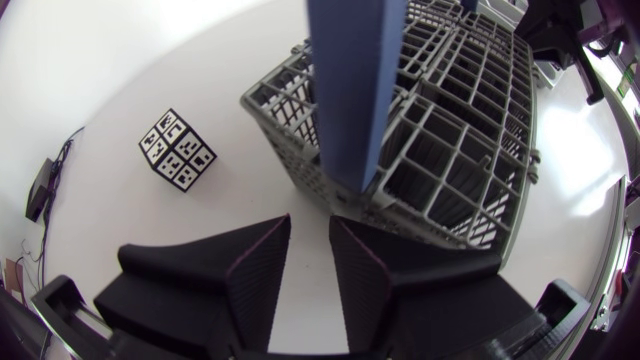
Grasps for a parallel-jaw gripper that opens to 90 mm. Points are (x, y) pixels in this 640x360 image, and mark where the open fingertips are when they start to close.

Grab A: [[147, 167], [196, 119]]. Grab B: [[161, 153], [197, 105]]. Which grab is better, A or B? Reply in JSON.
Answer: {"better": "A", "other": "finger_hits_object"}

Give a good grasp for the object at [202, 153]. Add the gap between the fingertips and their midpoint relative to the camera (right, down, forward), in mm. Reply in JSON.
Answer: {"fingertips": [[159, 181], [197, 124]], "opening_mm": 81, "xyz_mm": [-152, -13, 229]}

